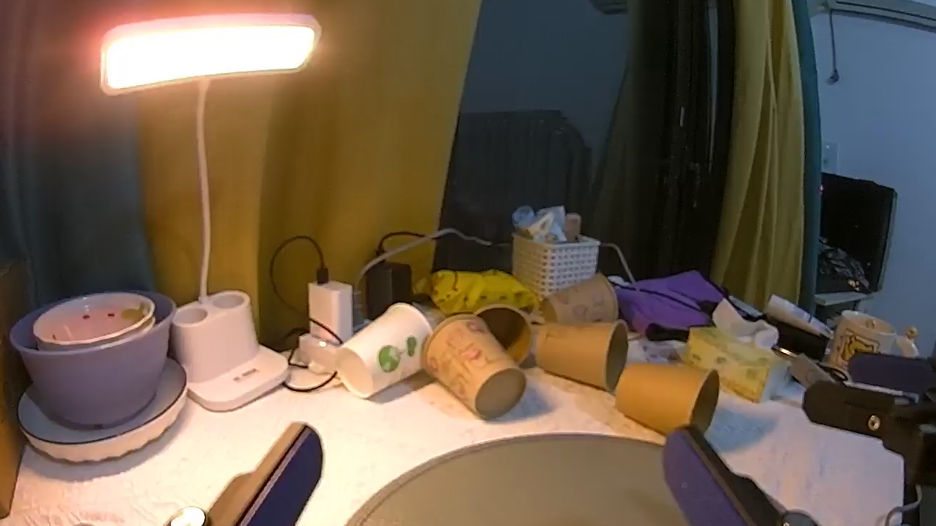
Q: Splitting the photo down the middle, which half would be safe to throw away if the lamp is needed, left or right?
A. right
B. left
A: A.
Q: If the brown paper cup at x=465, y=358 is tapped gently on its left side as the camera sees it, so it shifts a bit, are the lamp and the brown paper cup further apart or closer together afterwards?
A. further apart
B. closer together
A: A.
